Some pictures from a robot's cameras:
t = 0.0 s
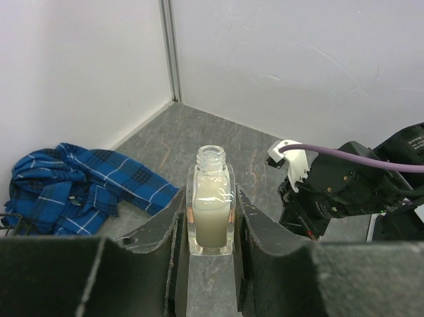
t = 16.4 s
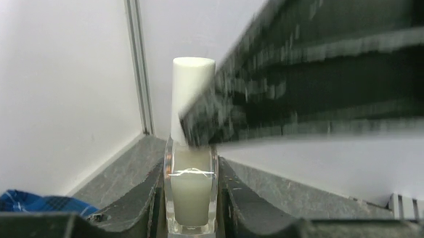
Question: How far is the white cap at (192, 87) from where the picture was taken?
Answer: 9.7cm.

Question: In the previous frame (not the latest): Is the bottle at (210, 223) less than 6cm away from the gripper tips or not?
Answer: Yes.

